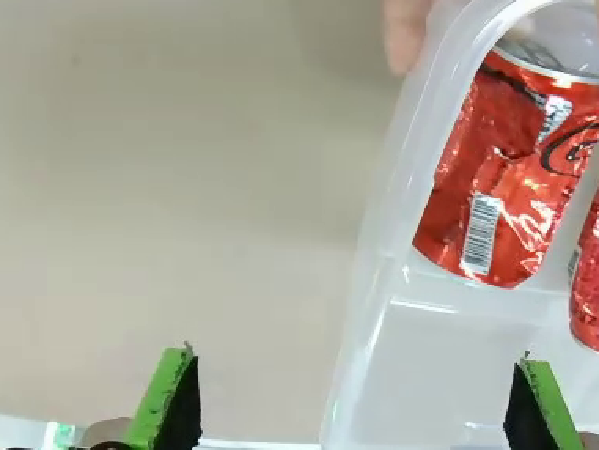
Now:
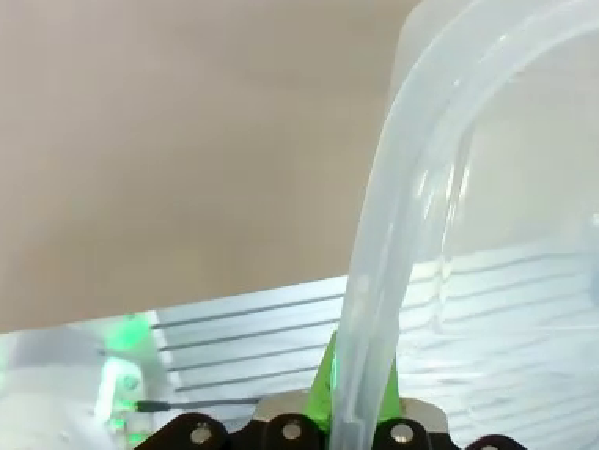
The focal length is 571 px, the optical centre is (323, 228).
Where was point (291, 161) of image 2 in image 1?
[250, 378]
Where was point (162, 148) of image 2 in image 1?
[157, 349]
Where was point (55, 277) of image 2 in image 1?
[46, 396]
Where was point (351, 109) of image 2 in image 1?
[305, 359]
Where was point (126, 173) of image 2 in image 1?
[124, 356]
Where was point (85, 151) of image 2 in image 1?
[95, 334]
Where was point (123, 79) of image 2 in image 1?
[140, 301]
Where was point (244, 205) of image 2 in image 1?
[206, 394]
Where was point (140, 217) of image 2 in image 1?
[126, 382]
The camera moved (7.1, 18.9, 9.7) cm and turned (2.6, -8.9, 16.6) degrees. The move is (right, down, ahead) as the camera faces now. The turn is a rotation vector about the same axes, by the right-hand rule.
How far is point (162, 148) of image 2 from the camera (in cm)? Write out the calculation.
Match in image 1: (157, 349)
Lens distortion: too large to triangulate
Depth by eye ≈ 34.3 cm
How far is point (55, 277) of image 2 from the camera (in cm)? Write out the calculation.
Match in image 1: (46, 396)
Lens distortion: too large to triangulate
Depth by eye ≈ 37.6 cm
